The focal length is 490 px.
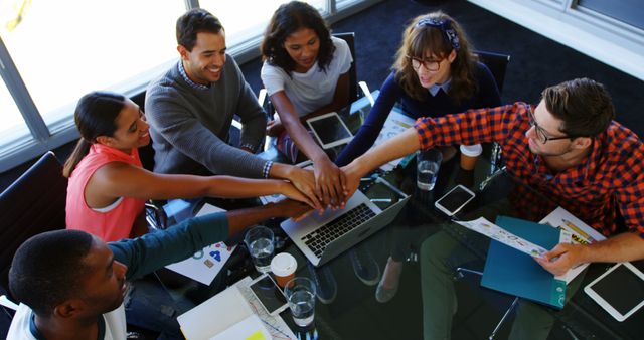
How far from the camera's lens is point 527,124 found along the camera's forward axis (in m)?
1.91

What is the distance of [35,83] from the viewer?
135 inches

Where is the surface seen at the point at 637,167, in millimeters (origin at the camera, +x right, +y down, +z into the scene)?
(1083, -9, 1676)

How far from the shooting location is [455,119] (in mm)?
2031

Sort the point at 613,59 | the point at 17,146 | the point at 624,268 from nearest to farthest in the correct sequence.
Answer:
the point at 624,268, the point at 17,146, the point at 613,59

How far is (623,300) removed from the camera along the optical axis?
1562 millimetres

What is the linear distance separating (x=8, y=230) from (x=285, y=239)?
1040 mm

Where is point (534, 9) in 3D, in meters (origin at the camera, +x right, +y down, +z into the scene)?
(1.91, -1.44, 4.38)

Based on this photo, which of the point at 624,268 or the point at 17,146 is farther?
the point at 17,146

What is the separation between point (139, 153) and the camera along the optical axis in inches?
90.3

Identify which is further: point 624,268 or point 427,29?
point 427,29

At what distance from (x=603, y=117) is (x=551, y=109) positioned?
16cm

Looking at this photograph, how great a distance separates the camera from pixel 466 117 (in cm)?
201

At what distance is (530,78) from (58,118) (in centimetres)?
354

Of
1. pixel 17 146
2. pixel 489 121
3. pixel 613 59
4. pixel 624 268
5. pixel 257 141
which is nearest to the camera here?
pixel 624 268

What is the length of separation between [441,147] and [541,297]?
78 cm

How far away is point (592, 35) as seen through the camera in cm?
409

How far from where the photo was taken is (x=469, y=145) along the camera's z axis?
2070 millimetres

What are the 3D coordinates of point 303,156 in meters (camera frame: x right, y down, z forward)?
(-0.09, -0.07, 2.39)

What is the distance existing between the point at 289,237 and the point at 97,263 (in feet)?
2.18

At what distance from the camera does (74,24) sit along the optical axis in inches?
139

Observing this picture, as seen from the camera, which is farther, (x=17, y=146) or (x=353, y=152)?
(x=17, y=146)

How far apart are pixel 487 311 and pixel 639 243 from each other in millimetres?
575
